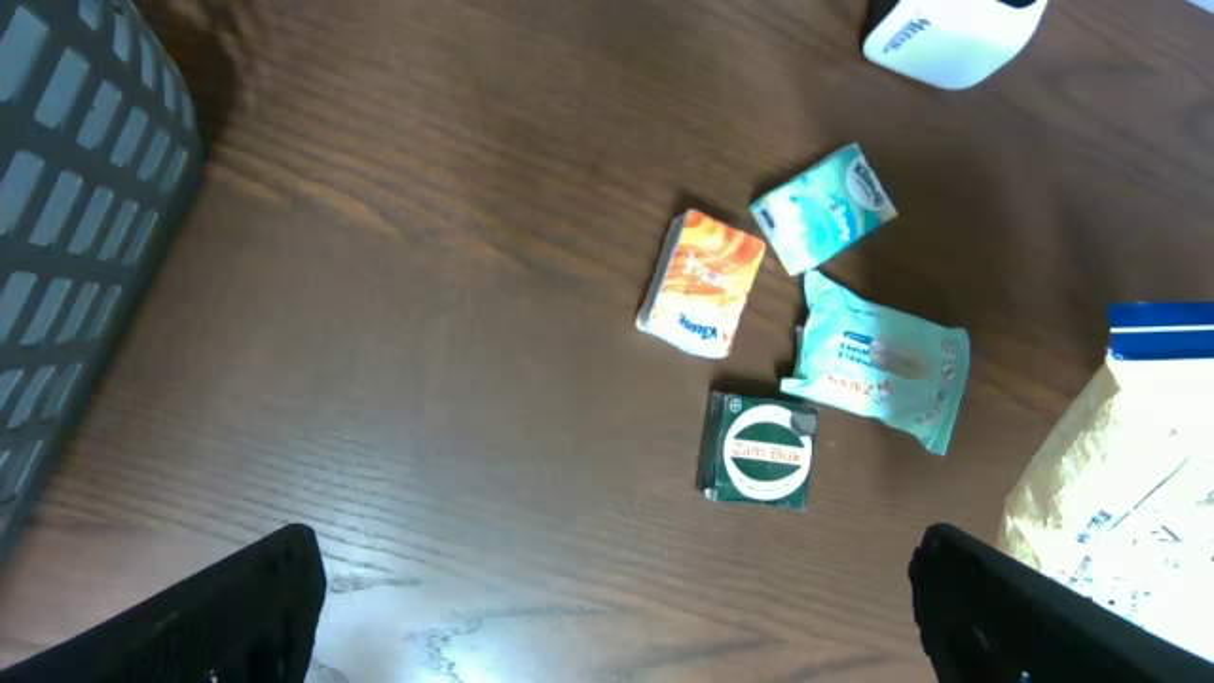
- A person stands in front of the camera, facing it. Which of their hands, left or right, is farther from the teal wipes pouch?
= right
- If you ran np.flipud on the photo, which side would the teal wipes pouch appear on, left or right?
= right
